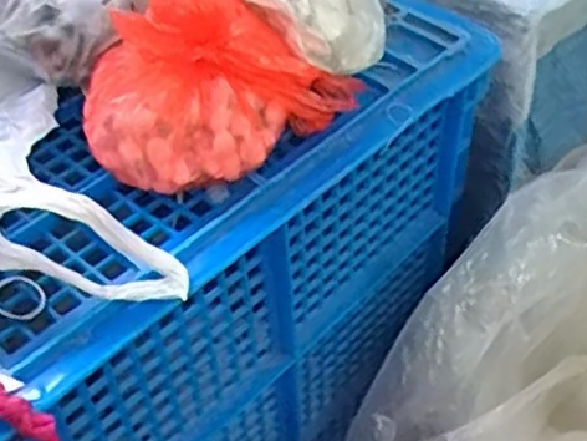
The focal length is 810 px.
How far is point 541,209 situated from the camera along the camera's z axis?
1.913 ft

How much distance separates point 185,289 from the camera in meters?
0.450

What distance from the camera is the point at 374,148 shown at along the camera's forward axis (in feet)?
1.772

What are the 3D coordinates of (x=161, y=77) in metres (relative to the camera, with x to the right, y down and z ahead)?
(-0.079, -0.085, 0.477)

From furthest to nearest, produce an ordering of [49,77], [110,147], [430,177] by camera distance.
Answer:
[430,177] > [49,77] > [110,147]

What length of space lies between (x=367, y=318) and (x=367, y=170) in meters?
0.173

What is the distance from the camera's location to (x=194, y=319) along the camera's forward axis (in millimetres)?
497

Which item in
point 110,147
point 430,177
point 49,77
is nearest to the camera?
point 110,147

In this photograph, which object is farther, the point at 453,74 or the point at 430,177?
the point at 430,177

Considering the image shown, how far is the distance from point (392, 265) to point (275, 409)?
0.491 ft

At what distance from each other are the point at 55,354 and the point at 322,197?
19.9 centimetres

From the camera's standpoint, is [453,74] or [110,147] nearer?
[110,147]

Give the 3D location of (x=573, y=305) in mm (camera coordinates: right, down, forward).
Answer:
(211, 64, 629)

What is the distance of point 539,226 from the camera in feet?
1.894

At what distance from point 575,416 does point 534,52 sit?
0.299 meters

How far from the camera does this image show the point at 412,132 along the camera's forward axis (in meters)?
0.586

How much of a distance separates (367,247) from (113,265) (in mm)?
221

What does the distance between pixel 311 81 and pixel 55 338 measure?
0.730 feet

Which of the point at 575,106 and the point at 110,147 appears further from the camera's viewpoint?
the point at 575,106

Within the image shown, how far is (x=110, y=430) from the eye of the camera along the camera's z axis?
0.486 metres

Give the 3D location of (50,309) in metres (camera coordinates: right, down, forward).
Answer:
(-0.136, 0.050, 0.450)

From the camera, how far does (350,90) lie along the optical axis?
1.750 feet

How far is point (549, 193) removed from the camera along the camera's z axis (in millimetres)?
592
